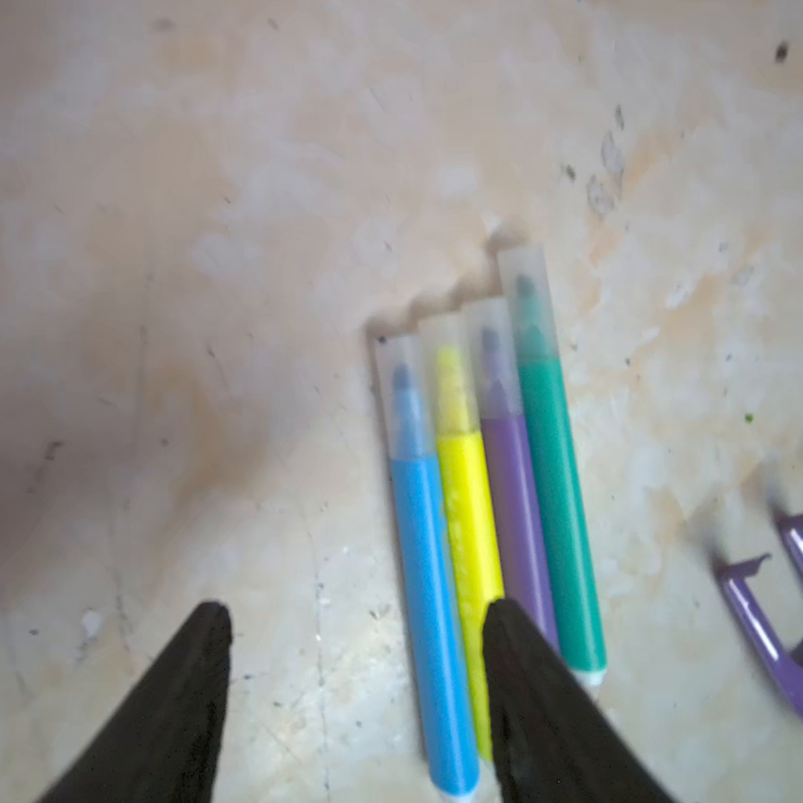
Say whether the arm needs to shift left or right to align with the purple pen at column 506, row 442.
The answer is right.
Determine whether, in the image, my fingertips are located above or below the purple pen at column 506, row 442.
In the image, the fingertips are below the purple pen at column 506, row 442.
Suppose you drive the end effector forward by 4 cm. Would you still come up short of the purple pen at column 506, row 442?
Yes
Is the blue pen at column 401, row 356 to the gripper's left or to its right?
Right!
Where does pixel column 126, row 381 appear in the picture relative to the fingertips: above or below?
Pixel column 126, row 381 appears above the fingertips in the picture.
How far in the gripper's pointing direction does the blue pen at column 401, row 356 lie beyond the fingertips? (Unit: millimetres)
Roughly 82 mm ahead of the tips.
